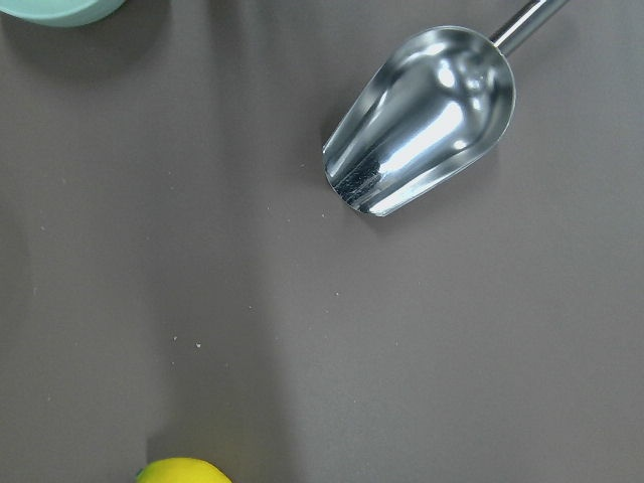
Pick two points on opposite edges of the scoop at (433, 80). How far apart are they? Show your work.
Real span ≈ 9.6 cm
Opposite edges: (399, 49), (498, 139)
Apparent span = √((498 − 399)² + (139 − 49)²) = 134 px
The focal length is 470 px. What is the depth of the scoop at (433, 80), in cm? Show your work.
Depth = focal length × real span / apparent span = 470 × 9.6 / 134 = 33.7 cm
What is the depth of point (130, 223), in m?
0.371
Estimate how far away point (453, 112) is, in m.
0.340
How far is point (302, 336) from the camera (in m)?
0.372
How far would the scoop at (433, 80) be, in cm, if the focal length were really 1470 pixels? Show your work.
Depth = focal length × real span / apparent span = 1470 × 9.6 / 134 = 105.3 cm
